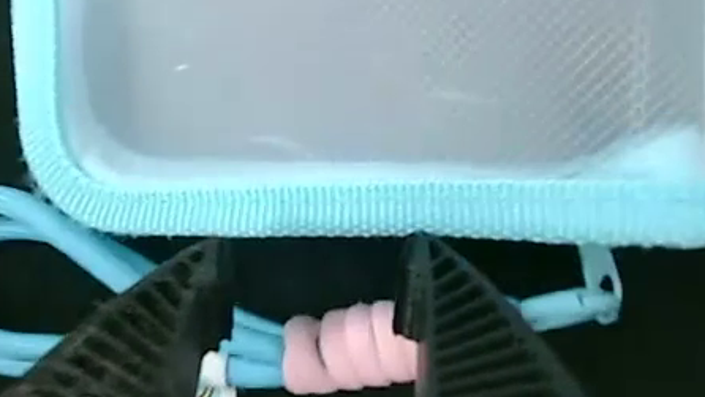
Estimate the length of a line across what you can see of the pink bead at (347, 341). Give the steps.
Actual size ≈ 1.7 cm
Edges: (343, 309), (354, 390)
Apparent size = √((354 - 343)² + (390 - 309)²) = 82 px
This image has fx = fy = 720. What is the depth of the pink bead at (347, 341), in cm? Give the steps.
Distance from the camera = focal length × actual size / apparent size = 720 × 1.7 / 82 = 14.9 cm
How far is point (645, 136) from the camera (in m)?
0.135
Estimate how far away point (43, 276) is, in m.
0.175
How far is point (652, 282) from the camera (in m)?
0.138
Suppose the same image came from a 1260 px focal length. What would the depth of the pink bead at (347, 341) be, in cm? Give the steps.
Distance from the camera = focal length × actual size / apparent size = 1260 × 1.7 / 82 = 26.1 cm
